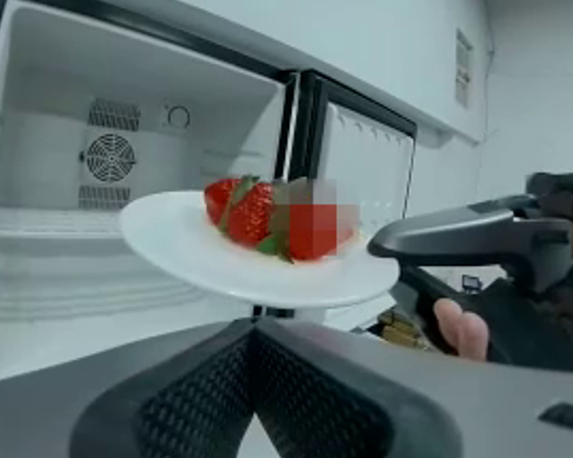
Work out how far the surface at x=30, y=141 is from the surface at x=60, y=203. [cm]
11.2

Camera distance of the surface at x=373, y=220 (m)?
0.673

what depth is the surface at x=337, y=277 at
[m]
0.162

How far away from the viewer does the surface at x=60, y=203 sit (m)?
0.449

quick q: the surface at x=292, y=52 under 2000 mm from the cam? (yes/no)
yes

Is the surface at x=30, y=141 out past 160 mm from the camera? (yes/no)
yes

